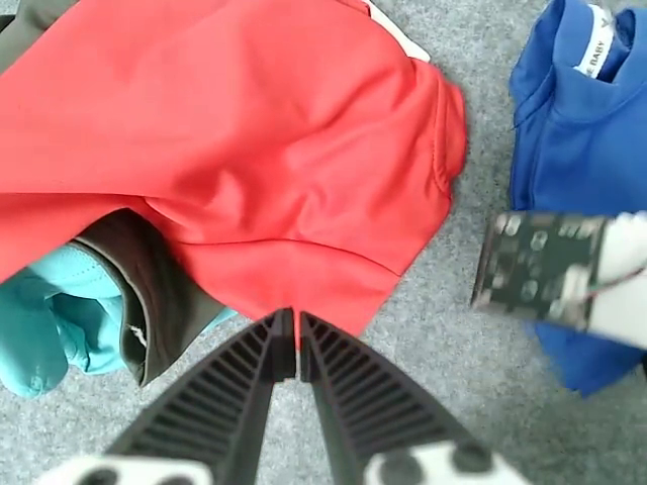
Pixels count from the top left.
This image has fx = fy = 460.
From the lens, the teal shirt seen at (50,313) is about 8 in away.
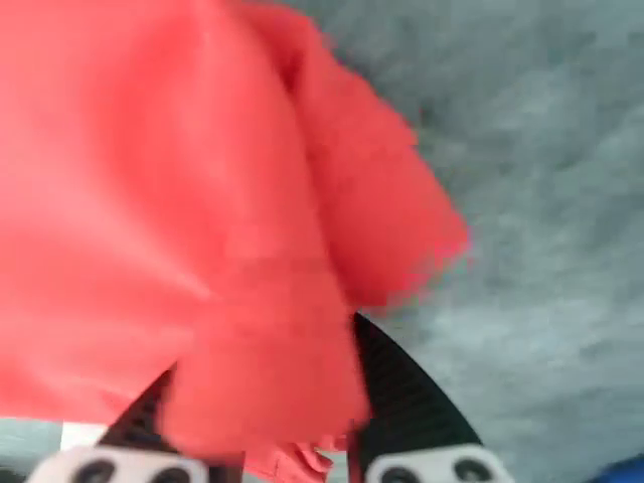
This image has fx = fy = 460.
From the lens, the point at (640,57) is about 3 in away.
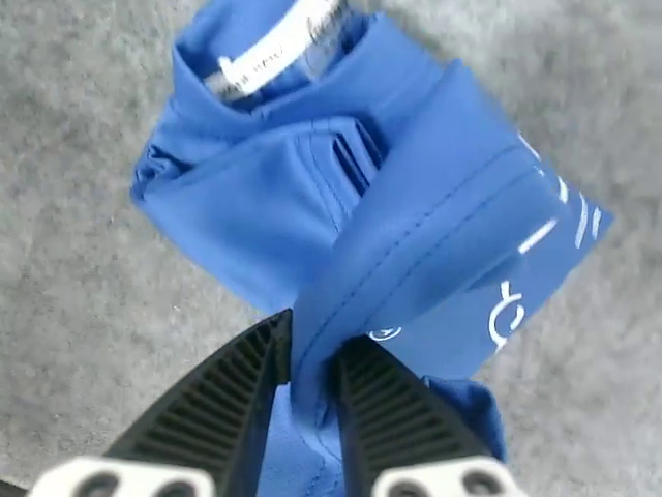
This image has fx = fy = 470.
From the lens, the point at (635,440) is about 10 in away.
